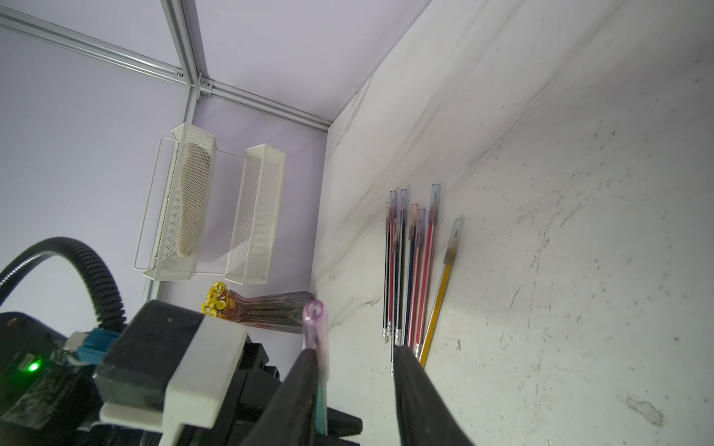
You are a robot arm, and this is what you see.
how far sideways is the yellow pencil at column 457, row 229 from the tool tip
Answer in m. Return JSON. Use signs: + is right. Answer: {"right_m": 0.109}
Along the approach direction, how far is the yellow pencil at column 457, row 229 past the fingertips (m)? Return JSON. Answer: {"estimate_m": 0.170}
